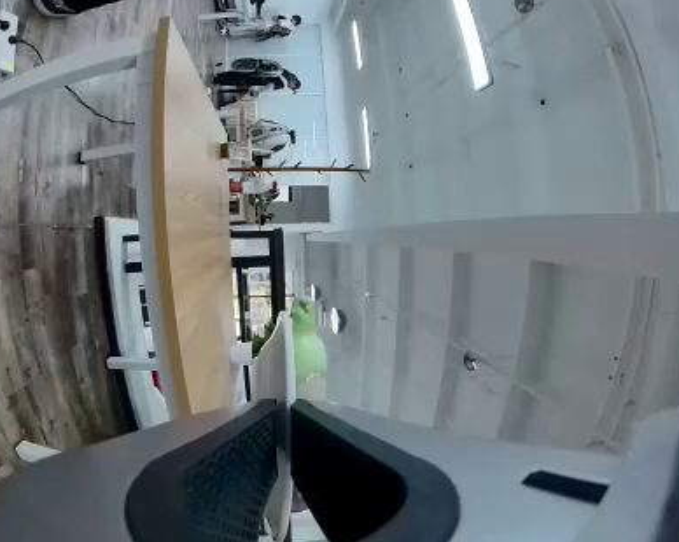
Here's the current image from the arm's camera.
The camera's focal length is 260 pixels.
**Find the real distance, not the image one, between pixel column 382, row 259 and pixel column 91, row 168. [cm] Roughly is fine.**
approx 567cm

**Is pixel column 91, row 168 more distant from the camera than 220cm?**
no

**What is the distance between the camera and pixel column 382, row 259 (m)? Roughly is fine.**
It's 6.15m away.

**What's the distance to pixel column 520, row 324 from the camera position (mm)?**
Somewhere near 2829mm.

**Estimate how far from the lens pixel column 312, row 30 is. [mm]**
That's 4836mm.

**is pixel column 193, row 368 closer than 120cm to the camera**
yes

